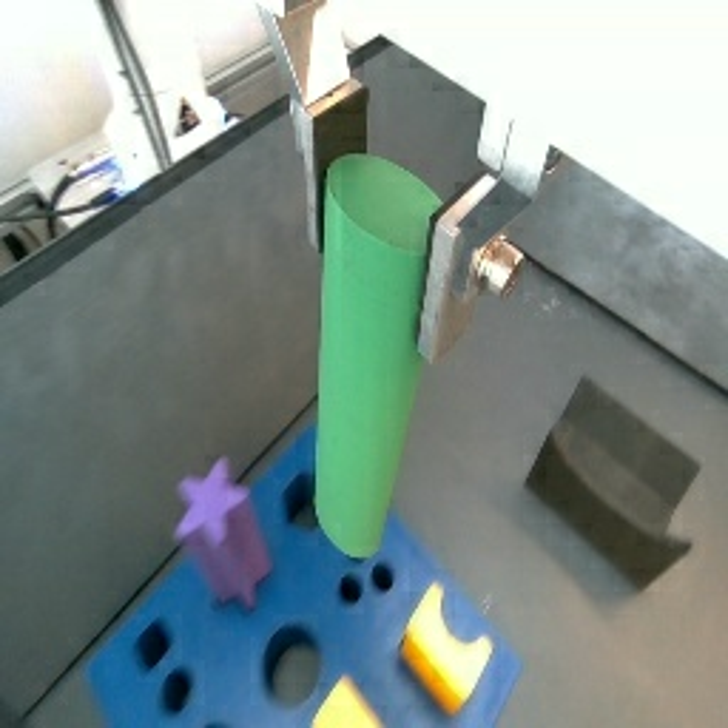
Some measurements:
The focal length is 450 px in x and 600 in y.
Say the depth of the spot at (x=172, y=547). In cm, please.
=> 40.8 cm
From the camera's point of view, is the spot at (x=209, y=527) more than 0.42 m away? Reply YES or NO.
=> NO
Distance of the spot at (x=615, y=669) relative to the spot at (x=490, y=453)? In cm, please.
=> 17.3 cm
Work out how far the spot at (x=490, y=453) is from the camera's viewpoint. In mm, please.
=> 464 mm
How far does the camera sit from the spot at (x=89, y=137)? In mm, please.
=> 717 mm
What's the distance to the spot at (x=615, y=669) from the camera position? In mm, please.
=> 368 mm
